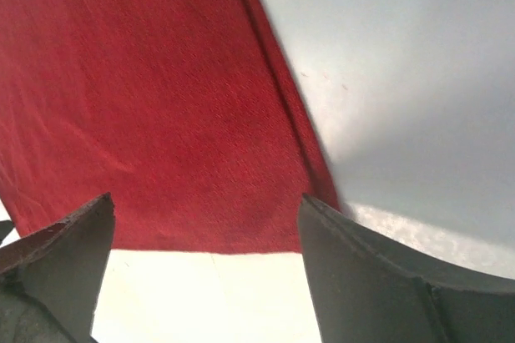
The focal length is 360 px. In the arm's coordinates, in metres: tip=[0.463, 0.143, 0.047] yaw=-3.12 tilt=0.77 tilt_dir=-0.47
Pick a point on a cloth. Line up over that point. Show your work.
Cloth: pixel (113, 88)
Spot straight below the gripper: (250, 168)
Gap right in the image ≈ -0.099 m
Gap up in the image ≈ 0.016 m
Image right, in the arm's axes = (cos(yaw), sin(yaw)) = (cos(-3.12), sin(-3.12)) = (-1.000, -0.022)
Image up, in the arm's axes = (-sin(yaw), cos(yaw)) = (0.022, -1.000)
Move = gap right × image right + gap up × image up = -0.099 × (-1.000, -0.022) + 0.016 × (0.022, -1.000) = (0.099, -0.014) m
Goal = tip + move = (0.463, 0.143) + (0.099, -0.014) = (0.562, 0.129) m
Distance to move = √(0.099² + (-0.014)²) = 0.100 m
Already lined up (within 0.02 m)? 0.100 ≥ 0.02, so no
